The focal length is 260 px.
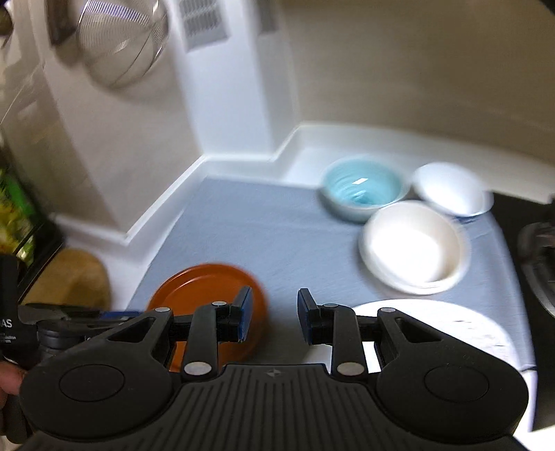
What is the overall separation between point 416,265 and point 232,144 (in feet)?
1.153

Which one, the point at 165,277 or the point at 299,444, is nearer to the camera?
the point at 299,444

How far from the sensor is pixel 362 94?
424 mm

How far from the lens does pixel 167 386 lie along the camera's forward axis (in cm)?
4.7

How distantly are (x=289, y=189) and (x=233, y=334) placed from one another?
352mm

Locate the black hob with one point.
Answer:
(538,250)

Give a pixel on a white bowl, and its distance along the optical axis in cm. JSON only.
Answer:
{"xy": [451, 189], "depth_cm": 31.6}

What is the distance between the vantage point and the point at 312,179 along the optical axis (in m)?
0.449

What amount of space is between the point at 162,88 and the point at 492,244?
1.774 feet

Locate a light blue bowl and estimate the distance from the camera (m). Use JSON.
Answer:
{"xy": [363, 191], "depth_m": 0.374}

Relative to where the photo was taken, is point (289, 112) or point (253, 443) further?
point (289, 112)

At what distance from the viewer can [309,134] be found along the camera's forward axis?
1.683 feet

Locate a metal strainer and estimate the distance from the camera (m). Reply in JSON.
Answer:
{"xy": [121, 42], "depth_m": 0.206}

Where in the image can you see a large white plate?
(451,330)

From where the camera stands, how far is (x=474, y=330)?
0.176m

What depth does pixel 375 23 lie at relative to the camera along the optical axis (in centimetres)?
31.5

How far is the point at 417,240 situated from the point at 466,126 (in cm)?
30.2

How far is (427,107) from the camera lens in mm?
387

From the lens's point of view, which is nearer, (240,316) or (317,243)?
(240,316)

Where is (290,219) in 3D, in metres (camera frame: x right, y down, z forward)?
(0.026, -0.016, 0.374)

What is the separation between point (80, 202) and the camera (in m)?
0.329

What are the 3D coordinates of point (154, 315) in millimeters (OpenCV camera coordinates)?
(-41, 30, 80)
